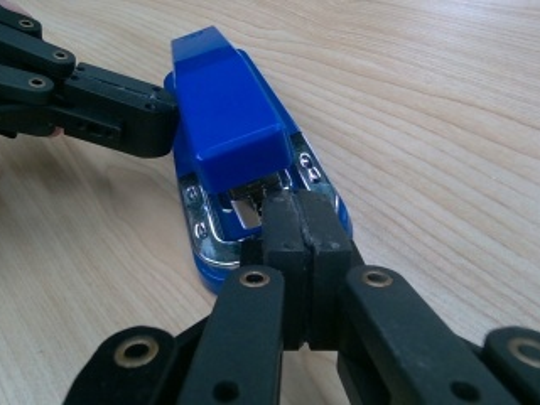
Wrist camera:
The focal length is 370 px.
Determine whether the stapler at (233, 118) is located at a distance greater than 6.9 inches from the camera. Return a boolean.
False
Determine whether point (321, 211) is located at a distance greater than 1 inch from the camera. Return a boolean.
True
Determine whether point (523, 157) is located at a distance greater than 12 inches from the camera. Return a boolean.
False
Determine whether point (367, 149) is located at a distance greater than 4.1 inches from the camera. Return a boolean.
True
